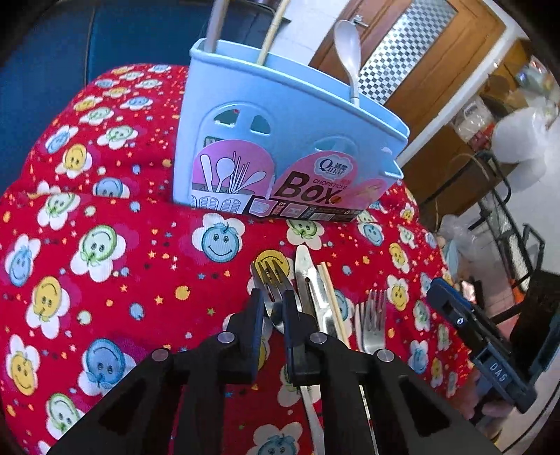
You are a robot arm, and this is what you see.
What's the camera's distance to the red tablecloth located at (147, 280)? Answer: 4.4 in.
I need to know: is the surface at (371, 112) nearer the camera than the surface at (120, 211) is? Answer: No.
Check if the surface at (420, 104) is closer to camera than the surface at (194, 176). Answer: No.
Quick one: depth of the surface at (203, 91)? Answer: 3.2 in.
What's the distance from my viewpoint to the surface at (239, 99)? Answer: 3.4 in.
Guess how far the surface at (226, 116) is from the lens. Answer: 3.7 in.
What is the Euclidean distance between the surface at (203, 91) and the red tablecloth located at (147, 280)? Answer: 4.2 in.
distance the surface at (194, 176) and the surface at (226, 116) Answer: 1.8 in.
